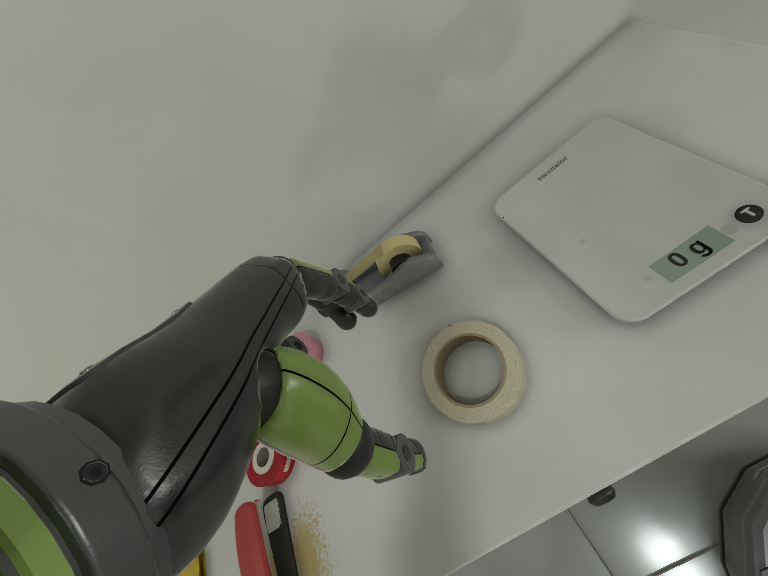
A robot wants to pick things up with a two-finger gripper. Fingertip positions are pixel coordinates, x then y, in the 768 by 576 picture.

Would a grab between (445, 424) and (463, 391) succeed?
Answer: Yes

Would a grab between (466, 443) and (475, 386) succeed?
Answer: Yes

